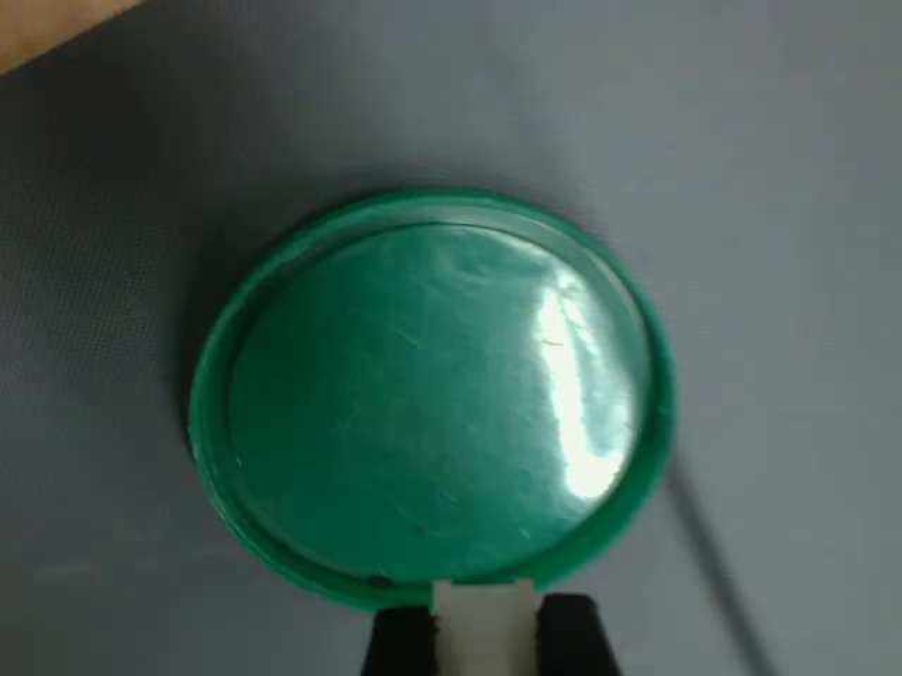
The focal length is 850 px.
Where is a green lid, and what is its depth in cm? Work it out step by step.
Location: (424, 402)
Edge pixels: (189, 399), (672, 399)
Span in the image = 672 - 189 = 483 px
Real span: about 8.9 cm
Distance from the camera = focal length * real span / span in the image = 850 * 8.9 / 483 = 15.7 cm
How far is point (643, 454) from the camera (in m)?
0.168
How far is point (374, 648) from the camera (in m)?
0.100
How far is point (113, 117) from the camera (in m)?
0.136
